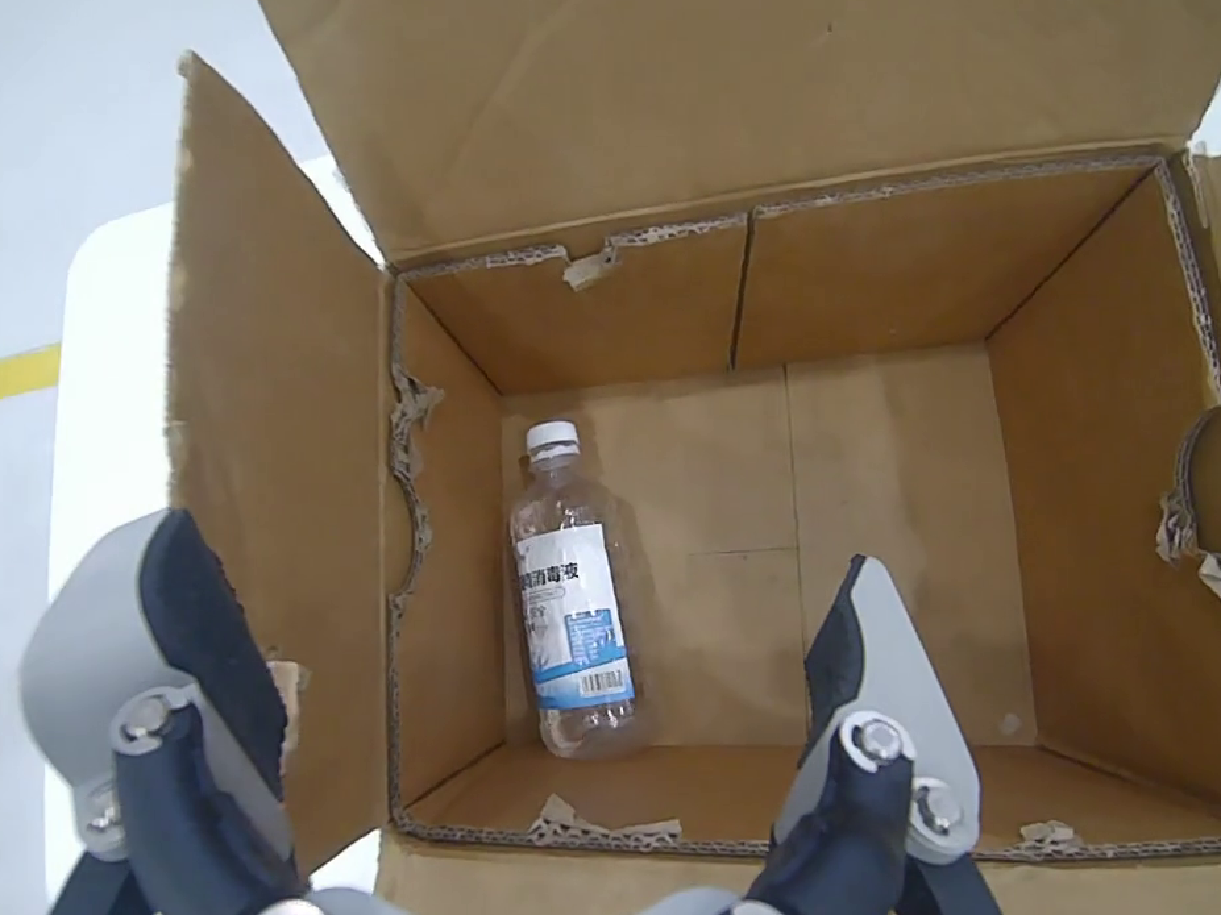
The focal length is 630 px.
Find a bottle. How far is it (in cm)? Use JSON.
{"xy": [565, 537], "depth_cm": 33.8}
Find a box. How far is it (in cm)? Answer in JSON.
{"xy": [788, 165], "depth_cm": 22.7}
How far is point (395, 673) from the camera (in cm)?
25.1
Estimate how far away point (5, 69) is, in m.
1.504
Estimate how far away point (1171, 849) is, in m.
0.182
